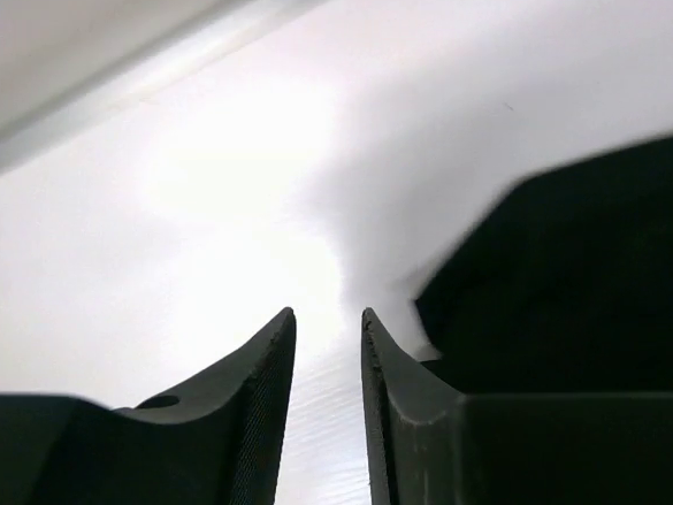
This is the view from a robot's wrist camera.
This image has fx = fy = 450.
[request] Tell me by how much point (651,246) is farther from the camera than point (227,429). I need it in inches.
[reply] 7.7
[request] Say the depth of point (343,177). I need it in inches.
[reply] 11.0
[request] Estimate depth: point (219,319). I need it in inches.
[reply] 11.6
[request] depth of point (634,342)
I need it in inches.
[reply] 10.4
